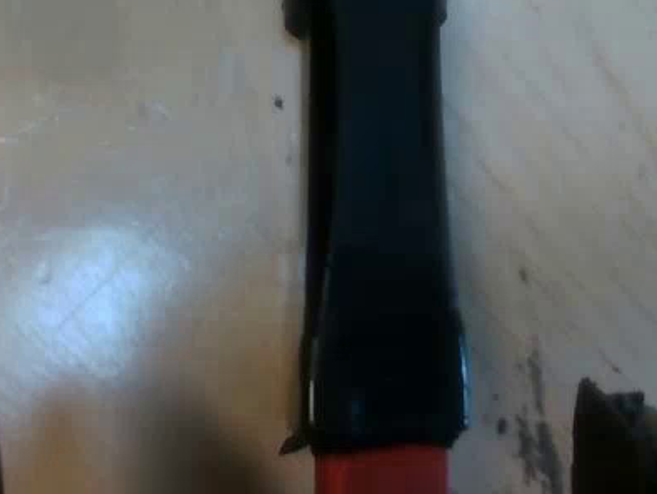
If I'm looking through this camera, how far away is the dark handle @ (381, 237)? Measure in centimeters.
15.0 cm
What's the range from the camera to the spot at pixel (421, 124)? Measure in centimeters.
15.3 cm
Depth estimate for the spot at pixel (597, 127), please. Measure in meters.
0.185 m
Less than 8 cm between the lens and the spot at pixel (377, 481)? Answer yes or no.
No
